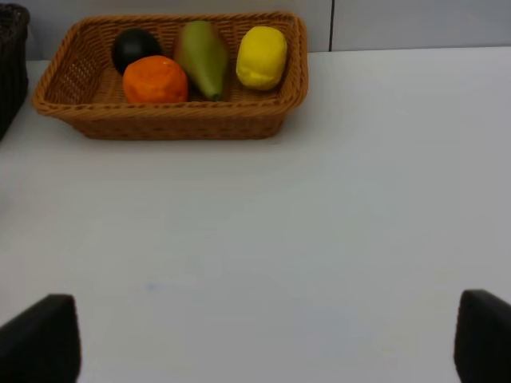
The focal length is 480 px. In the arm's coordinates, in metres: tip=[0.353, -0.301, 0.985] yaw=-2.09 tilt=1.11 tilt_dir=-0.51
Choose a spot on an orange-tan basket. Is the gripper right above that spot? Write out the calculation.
Orange-tan basket: pixel (184, 123)
Spot straight below the gripper: below the picture
Offset right in the picture ≈ -0.083 m
Offset up in the picture ≈ 0.343 m
Picture right, in the arm's axes = (cos(yaw), sin(yaw)) = (cos(-2.09), sin(-2.09)) = (-0.496, -0.868)
Picture up, in the arm's axes = (-sin(yaw), cos(yaw)) = (0.868, -0.496)
Move = offset right × picture right + offset up × picture up = -0.083 × (-0.496, -0.868) + 0.343 × (0.868, -0.496) = (0.339, -0.098) m
Target = tip + move = (0.353, -0.301) + (0.339, -0.098) = (0.692, -0.399) m
Distance to move = √(0.339² + (-0.098)²) = 0.353 m
Lined up (within 0.02 m)? 0.353 ≥ 0.02, so no
